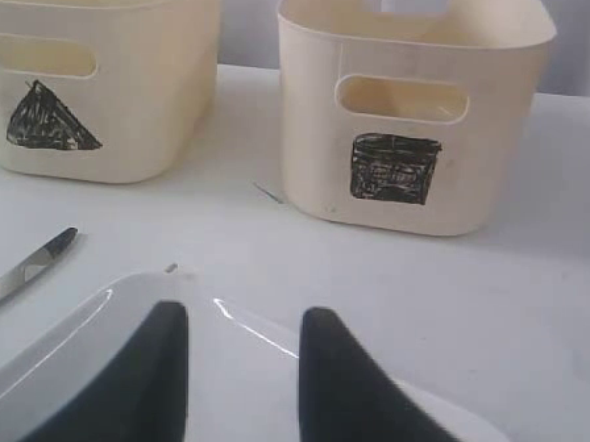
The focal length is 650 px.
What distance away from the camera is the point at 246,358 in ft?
1.12

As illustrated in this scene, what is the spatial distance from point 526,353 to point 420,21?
1.004ft

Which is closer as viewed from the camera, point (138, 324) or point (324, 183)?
point (138, 324)

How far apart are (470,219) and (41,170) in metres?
0.31

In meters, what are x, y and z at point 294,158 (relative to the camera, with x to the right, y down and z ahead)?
(0.000, -0.042, 0.429)

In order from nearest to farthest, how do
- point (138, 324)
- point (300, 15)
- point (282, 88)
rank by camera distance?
point (138, 324)
point (282, 88)
point (300, 15)

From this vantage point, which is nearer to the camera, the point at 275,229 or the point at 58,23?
the point at 58,23

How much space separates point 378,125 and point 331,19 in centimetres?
19.2

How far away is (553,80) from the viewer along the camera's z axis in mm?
671

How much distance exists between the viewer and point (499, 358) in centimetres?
35.2

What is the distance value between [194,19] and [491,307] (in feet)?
0.92

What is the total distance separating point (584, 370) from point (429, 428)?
300 mm

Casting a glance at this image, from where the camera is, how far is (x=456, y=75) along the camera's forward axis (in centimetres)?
35.4

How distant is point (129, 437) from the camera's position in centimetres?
7.5

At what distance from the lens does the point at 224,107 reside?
59.8 cm

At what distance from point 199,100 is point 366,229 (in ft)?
0.65

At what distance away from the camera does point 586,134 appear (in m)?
0.57

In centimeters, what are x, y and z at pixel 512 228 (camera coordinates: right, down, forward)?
(14.5, 0.4, 45.0)

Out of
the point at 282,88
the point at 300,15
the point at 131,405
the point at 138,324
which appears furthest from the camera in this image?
the point at 300,15

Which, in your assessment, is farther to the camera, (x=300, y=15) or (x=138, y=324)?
(x=300, y=15)

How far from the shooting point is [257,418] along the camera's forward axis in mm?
311

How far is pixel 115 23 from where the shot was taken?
1.265 ft

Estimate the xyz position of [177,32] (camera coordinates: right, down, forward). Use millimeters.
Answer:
(-80, -128, 429)
